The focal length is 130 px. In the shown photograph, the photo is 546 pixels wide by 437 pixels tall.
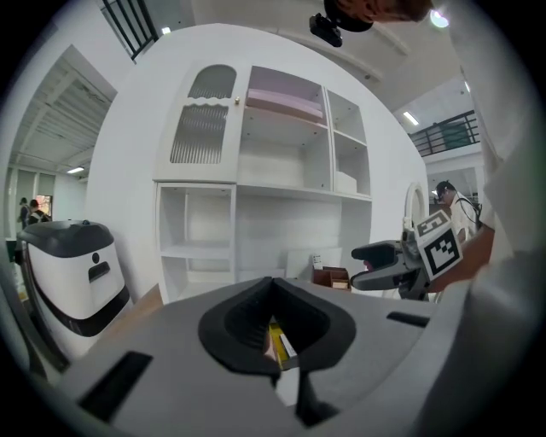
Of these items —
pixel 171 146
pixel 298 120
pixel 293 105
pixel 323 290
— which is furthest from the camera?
pixel 298 120

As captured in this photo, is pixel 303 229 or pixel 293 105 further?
pixel 303 229

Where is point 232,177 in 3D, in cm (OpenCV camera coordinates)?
(-13.1, -12.8, 40.2)

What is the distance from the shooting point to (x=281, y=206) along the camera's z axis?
0.755 m

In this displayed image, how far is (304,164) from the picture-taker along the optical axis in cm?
74.9

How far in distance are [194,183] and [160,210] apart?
16.0 centimetres

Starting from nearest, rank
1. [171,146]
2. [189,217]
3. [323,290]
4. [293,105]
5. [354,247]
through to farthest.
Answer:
[323,290] → [171,146] → [293,105] → [189,217] → [354,247]

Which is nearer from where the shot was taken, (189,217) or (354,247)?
(189,217)

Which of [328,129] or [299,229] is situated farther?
[299,229]

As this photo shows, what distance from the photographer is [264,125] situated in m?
0.536

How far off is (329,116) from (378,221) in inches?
35.01

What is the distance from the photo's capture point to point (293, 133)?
0.590 m

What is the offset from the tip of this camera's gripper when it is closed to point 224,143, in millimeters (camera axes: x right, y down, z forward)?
(-170, -300, 280)

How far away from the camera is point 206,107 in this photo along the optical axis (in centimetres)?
37.0

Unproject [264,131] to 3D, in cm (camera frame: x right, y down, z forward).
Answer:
(-3.7, -42.9, 57.8)

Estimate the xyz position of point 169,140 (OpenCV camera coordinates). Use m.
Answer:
(-0.363, -0.267, 0.342)

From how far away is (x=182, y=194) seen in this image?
0.536 m

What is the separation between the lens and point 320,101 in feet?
1.798

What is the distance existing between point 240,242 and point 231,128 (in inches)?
22.23

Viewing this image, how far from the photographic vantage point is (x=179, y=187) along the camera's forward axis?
1.256ft

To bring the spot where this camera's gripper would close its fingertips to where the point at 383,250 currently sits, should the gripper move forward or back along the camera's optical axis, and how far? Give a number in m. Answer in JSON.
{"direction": "forward", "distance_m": 0.098}

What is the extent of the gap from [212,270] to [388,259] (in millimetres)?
755

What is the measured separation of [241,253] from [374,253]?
64.6cm

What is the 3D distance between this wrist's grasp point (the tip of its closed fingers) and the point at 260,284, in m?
0.024

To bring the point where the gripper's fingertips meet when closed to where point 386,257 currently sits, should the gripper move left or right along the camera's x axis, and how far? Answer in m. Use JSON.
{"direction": "right", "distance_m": 0.219}

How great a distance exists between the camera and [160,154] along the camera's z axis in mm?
338

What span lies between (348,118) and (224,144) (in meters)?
0.881
